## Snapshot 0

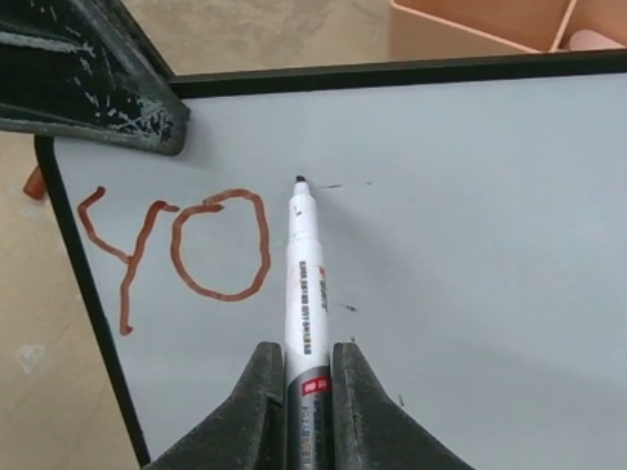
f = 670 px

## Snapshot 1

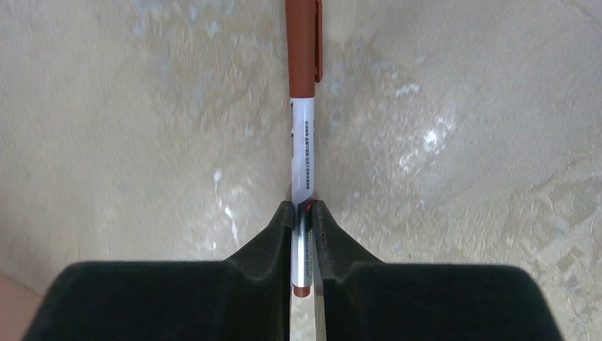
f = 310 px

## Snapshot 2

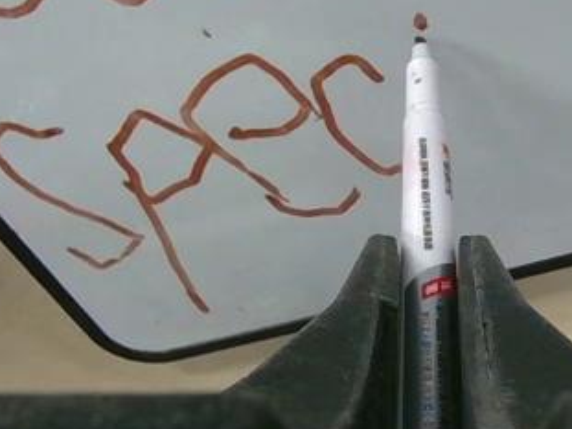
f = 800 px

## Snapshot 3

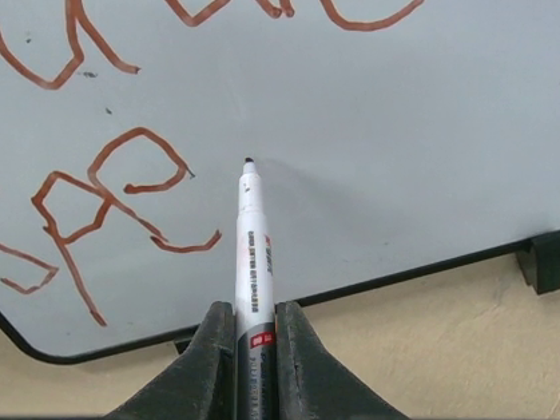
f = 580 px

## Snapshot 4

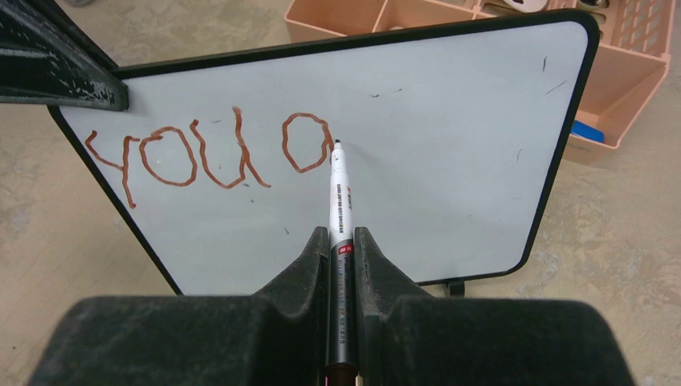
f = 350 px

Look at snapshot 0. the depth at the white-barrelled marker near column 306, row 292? It's roughly 15.5 cm from the lens.
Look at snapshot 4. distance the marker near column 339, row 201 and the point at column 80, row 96 About 14.3 cm.
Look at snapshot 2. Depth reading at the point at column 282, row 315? The point at column 282, row 315 sits about 28.0 cm away.
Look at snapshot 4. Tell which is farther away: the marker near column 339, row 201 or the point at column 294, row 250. The point at column 294, row 250, by depth.
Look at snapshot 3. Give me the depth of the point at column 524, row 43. The camera is 19.5 cm from the point at column 524, row 43.
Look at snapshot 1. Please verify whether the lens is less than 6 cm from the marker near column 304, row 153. Nope
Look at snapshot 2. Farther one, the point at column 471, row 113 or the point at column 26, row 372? The point at column 26, row 372, I'd say.
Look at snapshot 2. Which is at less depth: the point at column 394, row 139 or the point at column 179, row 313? The point at column 394, row 139.
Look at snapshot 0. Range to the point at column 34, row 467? Close to 33.6 cm.
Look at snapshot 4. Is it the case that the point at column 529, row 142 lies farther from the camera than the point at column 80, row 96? Yep
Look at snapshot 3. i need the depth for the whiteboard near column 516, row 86 I'd estimate 20.5 cm.
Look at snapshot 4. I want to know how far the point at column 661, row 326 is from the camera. 30.7 cm, roughly.
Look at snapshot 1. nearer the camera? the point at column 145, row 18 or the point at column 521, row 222 The closer one is the point at column 145, row 18.
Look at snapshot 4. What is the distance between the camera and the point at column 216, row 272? That's 27.8 cm.
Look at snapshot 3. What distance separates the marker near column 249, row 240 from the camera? Close to 16.3 cm.
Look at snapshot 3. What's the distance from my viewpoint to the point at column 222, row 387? Around 9.0 cm.
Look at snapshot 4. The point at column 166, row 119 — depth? Roughly 19.6 cm from the viewpoint.
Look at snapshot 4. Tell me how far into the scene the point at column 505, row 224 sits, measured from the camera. Roughly 26.4 cm.
